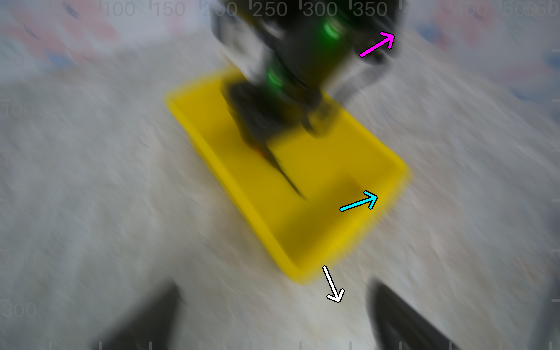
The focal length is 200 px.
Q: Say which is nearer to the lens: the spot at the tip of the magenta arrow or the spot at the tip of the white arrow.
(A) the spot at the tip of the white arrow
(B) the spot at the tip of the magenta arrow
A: B
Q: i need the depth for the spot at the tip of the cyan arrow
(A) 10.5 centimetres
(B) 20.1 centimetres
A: B
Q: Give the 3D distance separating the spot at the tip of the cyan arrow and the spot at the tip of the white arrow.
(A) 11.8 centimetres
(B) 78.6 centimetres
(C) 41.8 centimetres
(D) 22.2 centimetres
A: A
